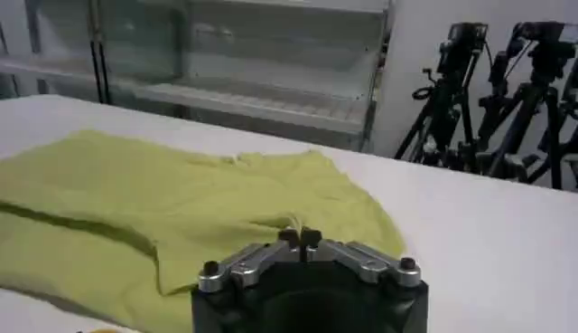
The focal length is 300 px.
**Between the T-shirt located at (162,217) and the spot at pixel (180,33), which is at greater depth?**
the spot at pixel (180,33)

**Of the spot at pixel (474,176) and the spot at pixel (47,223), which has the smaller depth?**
the spot at pixel (47,223)

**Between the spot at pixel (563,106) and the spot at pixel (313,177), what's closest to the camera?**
the spot at pixel (313,177)

